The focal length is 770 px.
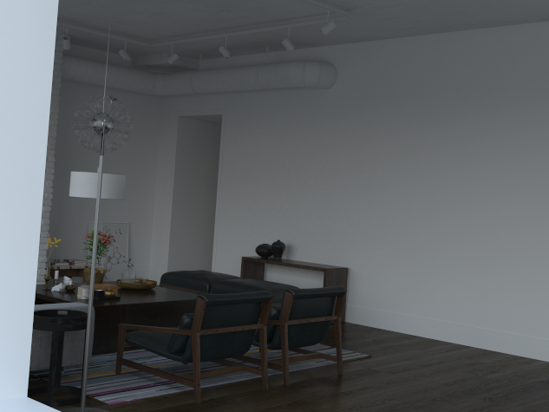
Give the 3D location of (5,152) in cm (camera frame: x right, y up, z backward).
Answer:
(-93, 19, -272)

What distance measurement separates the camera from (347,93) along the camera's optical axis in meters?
8.92

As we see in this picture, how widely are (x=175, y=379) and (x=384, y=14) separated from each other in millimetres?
4128

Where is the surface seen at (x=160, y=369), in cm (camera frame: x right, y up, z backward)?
(-86, -123, -594)

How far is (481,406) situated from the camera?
539cm

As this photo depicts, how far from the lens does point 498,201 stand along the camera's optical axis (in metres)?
7.53

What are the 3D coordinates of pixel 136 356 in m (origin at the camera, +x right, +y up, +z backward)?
(-1.11, -1.21, -6.35)

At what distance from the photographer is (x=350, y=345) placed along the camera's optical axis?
24.2ft

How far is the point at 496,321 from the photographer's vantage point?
7.51 meters

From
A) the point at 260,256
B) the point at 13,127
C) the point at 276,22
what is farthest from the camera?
the point at 260,256

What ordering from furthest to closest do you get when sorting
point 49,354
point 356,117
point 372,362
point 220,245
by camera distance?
point 220,245 > point 356,117 > point 372,362 > point 49,354

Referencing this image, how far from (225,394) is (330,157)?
168 inches

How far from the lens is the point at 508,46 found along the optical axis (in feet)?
24.6

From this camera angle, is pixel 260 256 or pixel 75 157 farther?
pixel 75 157

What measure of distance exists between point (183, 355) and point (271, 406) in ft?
2.22

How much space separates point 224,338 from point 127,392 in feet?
2.37

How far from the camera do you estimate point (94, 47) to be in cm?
1037

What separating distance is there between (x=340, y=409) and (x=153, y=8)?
4676 millimetres

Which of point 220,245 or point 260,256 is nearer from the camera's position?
point 260,256

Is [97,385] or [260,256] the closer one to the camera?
[97,385]

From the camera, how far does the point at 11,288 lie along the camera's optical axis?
2.77 metres

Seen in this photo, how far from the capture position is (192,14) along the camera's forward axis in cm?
802

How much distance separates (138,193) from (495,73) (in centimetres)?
562
